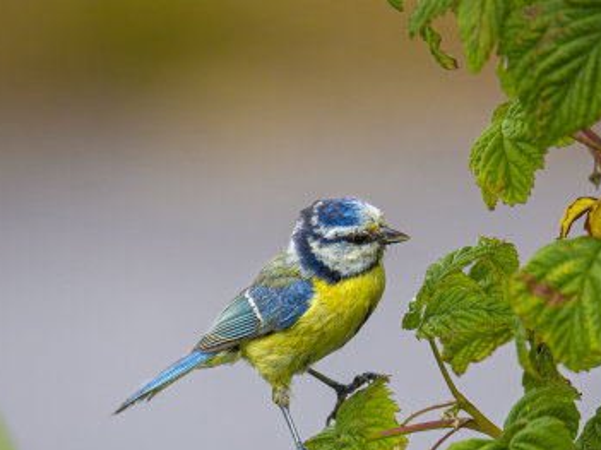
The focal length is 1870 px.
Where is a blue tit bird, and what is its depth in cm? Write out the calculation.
Position in the image: (300, 308)
Opposite edges: (119, 411), (382, 216)
Apparent size = √((382 - 119)² + (411 - 216)²) = 327 px
Actual size ≈ 10.2 cm
Depth = focal length · actual size / apparent size = 1870 · 10.2 / 327 = 58.3 cm
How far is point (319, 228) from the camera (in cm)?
58.4
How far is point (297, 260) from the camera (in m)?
0.591
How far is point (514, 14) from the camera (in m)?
0.411
